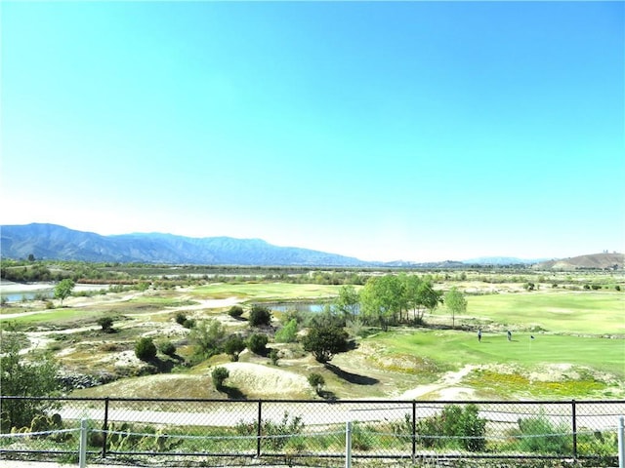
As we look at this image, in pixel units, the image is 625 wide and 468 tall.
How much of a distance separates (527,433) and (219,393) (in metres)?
16.3

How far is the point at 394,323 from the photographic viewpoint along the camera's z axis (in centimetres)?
5394

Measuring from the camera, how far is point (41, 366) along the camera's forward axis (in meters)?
14.9

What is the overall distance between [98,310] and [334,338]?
4759 centimetres

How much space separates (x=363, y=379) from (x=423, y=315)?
3907cm

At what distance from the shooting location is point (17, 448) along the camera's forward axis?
28.6 feet

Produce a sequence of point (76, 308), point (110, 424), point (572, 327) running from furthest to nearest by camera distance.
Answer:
point (76, 308), point (572, 327), point (110, 424)

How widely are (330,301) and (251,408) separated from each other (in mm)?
50003

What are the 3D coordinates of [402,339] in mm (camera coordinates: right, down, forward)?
(9537, 11187, 39156)

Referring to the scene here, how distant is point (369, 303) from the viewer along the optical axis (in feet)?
168

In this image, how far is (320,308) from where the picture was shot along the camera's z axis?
68562 millimetres

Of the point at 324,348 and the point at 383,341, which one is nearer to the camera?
the point at 324,348

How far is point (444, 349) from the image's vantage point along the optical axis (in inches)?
1352

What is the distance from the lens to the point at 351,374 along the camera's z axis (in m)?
26.6

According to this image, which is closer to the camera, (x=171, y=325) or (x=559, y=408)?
(x=559, y=408)

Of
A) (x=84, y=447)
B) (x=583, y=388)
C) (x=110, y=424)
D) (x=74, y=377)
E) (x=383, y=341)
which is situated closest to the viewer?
(x=84, y=447)

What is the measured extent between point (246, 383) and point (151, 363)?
1247 cm

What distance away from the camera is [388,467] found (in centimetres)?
782

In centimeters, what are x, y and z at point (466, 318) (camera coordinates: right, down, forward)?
(2351, 1291, 5669)

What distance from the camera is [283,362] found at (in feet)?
97.9

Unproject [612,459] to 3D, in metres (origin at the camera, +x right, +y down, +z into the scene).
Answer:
(6.49, 4.89, 8.02)

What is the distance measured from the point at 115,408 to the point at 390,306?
3771 cm

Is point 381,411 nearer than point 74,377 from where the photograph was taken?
Yes
